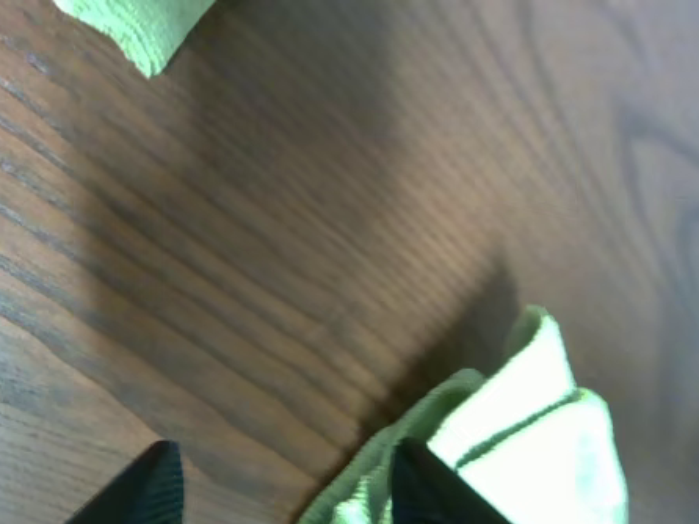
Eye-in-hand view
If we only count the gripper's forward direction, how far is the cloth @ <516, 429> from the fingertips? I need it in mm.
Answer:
79 mm
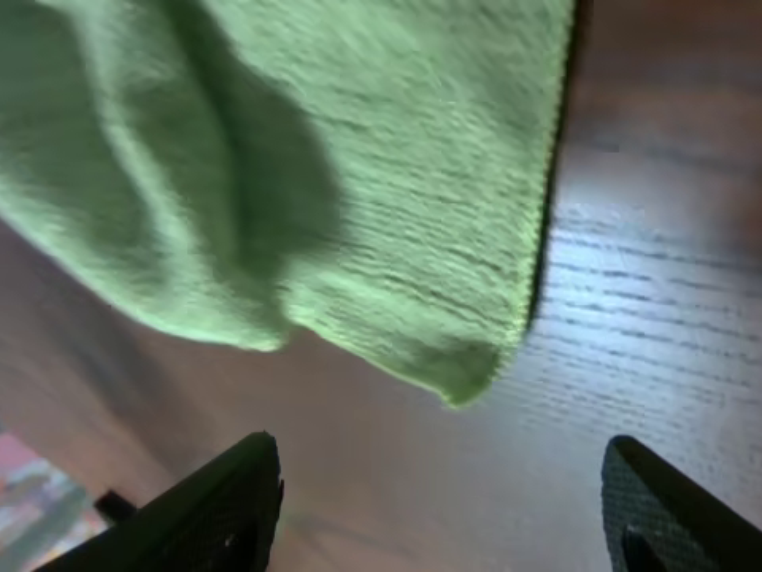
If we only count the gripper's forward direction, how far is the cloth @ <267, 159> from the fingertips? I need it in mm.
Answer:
81 mm
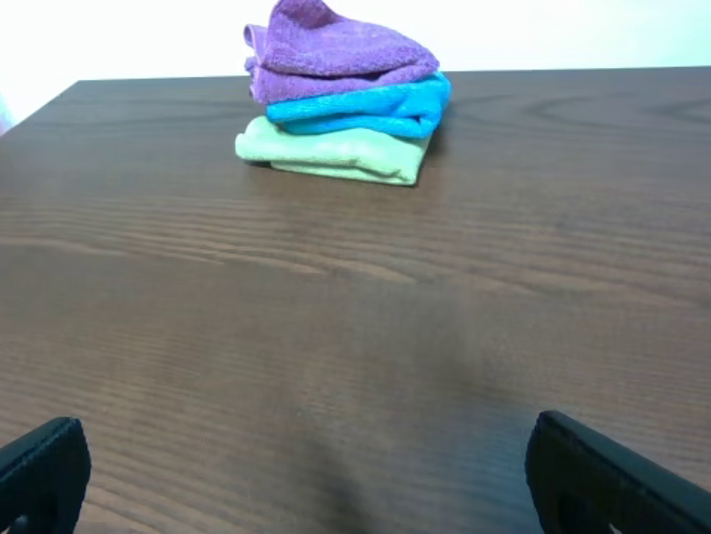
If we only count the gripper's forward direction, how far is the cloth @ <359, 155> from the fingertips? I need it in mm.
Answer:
313 mm
